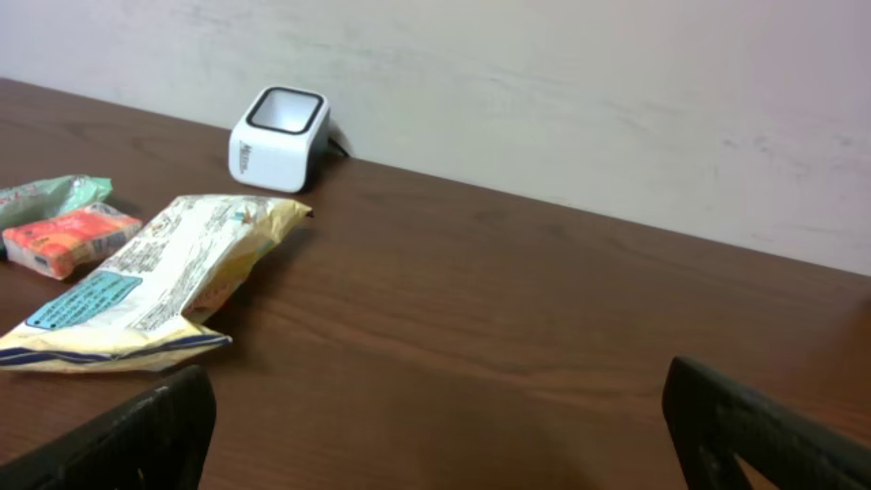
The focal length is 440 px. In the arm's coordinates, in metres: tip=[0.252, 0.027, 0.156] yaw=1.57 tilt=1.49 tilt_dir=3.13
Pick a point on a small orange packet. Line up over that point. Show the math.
Small orange packet: at (61, 242)
Spot straight below the gripper: below the image
Error right in the image: about -0.252 m
Error up in the image: about 0.208 m
Image right, in the arm's axes = (cos(yaw), sin(yaw)) = (cos(1.57), sin(1.57)) = (0.001, 1.000)
Image up, in the arm's axes = (-sin(yaw), cos(yaw)) = (-1.000, 0.001)
Move = error right * image right + error up * image up = -0.252 * (0.001, 1.000) + 0.208 * (-1.000, 0.001) = (-0.208, -0.252) m
Goal = tip + move = (0.252, 0.027) + (-0.208, -0.252) = (0.044, -0.225) m
Length of the move = sqrt((-0.208)^2 + (-0.252)^2) = 0.327 m
Already lined up (within 0.02 m)? 0.327 >= 0.02, so no
